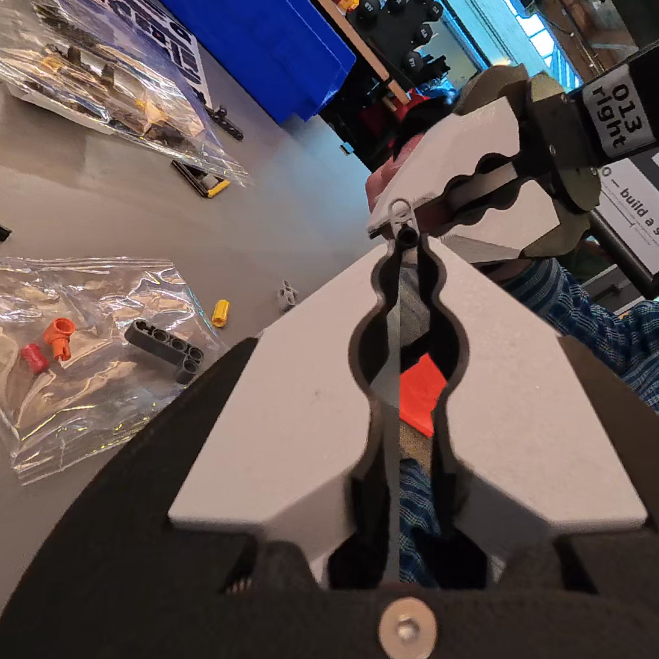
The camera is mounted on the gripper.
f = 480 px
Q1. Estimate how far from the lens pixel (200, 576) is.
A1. 6.3 centimeters

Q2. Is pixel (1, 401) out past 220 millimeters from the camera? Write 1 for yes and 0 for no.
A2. 0

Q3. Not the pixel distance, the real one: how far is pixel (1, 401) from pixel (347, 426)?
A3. 14.7 centimeters

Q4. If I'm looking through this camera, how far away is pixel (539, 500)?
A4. 6.3 centimeters

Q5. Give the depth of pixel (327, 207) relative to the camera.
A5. 52.8 centimeters

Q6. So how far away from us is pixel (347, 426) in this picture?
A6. 7.8 centimeters

